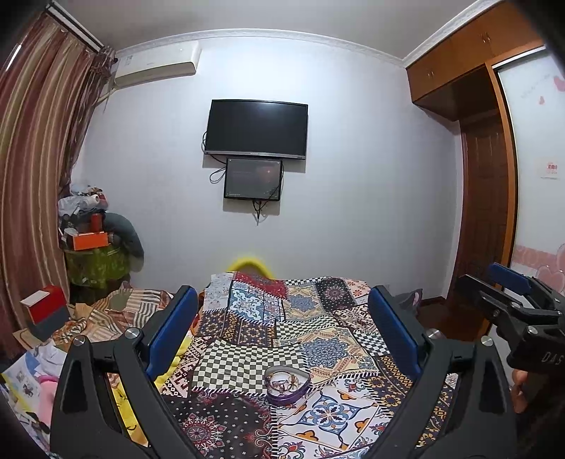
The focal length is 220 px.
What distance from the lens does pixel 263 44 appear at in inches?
54.28

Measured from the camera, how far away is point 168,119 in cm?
139.4

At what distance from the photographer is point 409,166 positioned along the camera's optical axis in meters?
1.637

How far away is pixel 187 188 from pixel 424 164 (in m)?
2.045

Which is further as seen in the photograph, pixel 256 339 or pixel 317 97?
pixel 317 97

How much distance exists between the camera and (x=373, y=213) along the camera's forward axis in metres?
1.646

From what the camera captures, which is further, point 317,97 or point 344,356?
point 317,97

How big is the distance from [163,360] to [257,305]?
70.3 cm

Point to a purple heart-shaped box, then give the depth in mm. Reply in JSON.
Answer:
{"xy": [288, 382], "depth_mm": 370}

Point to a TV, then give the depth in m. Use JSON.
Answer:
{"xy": [255, 130], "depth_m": 1.416}

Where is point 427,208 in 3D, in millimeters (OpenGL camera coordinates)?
(1348, 179, -1702)

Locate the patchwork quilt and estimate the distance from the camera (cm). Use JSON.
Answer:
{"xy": [317, 349], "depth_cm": 50.9}

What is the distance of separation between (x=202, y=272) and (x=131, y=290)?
0.656 meters

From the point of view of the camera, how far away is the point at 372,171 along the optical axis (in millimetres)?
1605

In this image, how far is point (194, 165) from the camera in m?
1.465

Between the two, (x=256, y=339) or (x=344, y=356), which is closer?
(x=344, y=356)

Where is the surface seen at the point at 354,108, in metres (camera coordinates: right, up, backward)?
(0.584, 0.980, -1.530)

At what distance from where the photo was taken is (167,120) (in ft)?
4.571

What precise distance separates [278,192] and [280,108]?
624 millimetres

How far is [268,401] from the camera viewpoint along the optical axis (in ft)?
1.101

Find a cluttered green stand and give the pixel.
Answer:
[95,261]

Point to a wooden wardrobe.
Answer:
[484, 197]
